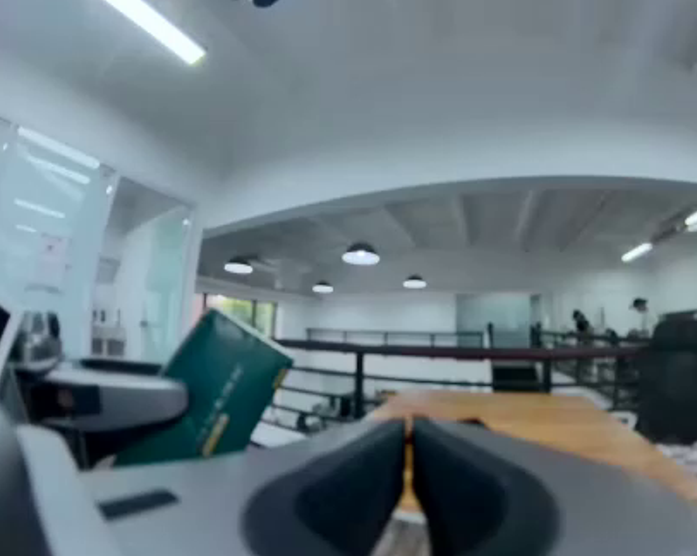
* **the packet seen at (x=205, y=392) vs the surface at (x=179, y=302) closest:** The packet seen at (x=205, y=392).
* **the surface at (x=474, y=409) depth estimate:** 95 cm.
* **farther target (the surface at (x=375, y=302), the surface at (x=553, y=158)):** The surface at (x=375, y=302).
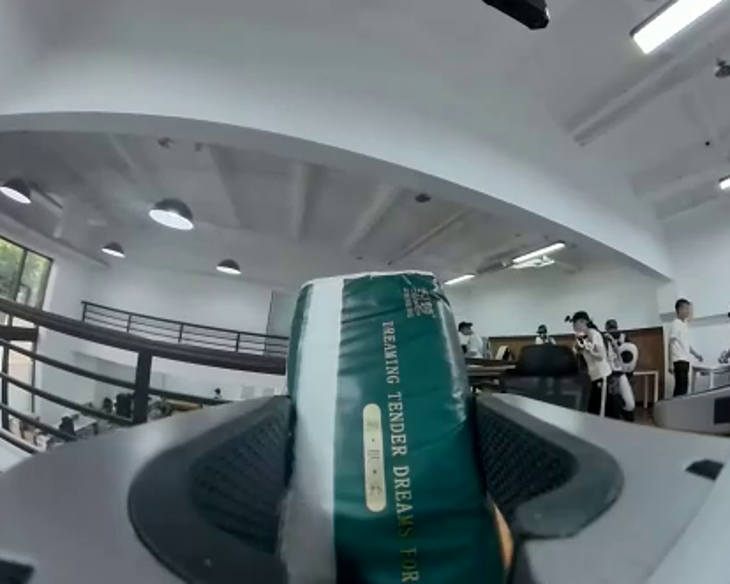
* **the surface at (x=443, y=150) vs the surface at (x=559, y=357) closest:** The surface at (x=559, y=357).
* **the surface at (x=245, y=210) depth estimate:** 513 cm.
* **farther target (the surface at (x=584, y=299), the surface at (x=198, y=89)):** The surface at (x=584, y=299).
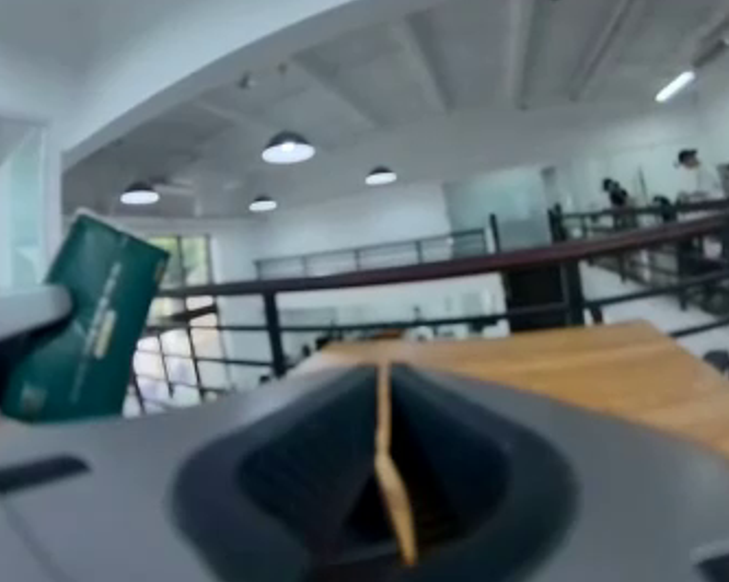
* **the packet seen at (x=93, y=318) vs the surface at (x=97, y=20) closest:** The packet seen at (x=93, y=318).
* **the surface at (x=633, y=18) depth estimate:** 238 cm.
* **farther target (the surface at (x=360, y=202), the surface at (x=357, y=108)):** The surface at (x=360, y=202).
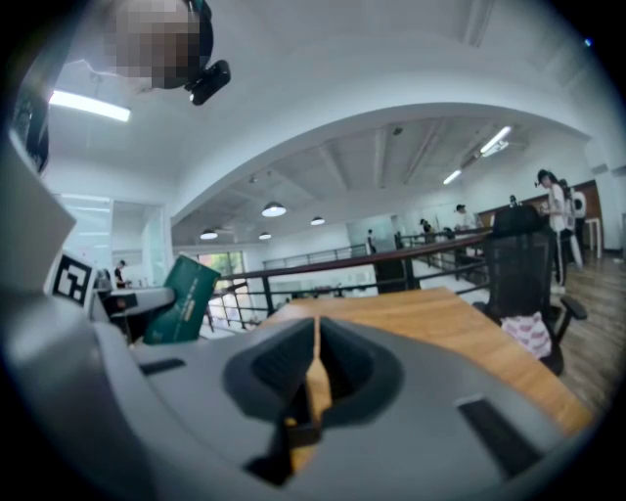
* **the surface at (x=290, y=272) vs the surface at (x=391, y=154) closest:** The surface at (x=290, y=272).
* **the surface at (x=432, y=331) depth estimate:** 39 cm.
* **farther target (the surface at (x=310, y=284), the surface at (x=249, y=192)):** The surface at (x=310, y=284).
